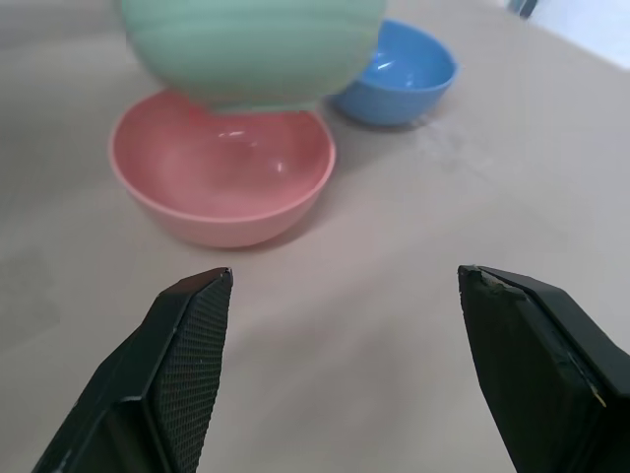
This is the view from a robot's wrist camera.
1. Check whether the distance from the camera to pixel (183, 180) is below 20 inches.
Options: Yes | No
Yes
2. Find the distance between pixel (130, 125) and the camera.
Options: 9.1 inches | 4.4 inches
9.1 inches
3. Depth to pixel (357, 244), please.
Options: 45.2 inches | 22.0 inches | 10.7 inches | 5.2 inches
10.7 inches
4. depth from camera for pixel (545, 318)
Options: 1.7 inches | 2.7 inches | 1.1 inches
2.7 inches
5. Guess how far pixel (379, 152) is from the lens.
Options: 13.3 inches | 28.3 inches | 6.3 inches
13.3 inches
